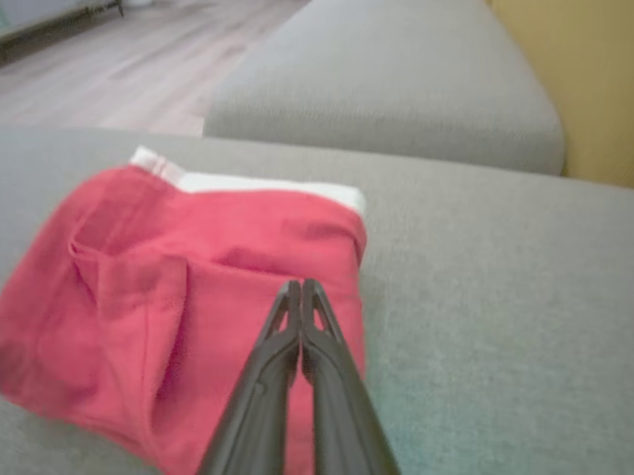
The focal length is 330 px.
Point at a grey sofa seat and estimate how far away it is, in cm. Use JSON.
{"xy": [383, 76], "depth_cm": 50.1}
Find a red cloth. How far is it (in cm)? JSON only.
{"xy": [113, 344], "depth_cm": 13.0}
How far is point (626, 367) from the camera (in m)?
0.16
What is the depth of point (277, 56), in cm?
57.2
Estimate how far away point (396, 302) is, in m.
0.19
